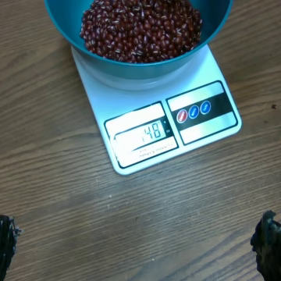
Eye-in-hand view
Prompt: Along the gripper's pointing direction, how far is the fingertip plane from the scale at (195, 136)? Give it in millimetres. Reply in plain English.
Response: Ignoring sideways offset, the scale at (195, 136) is ahead of the fingertips along the gripper's axis by 183 mm.

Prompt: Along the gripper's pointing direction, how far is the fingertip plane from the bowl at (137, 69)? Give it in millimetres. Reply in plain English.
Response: Ignoring sideways offset, the bowl at (137, 69) is ahead of the fingertips along the gripper's axis by 148 mm.

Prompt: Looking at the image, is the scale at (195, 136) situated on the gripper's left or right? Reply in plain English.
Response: From the hand's current position, the scale at (195, 136) is to the right.

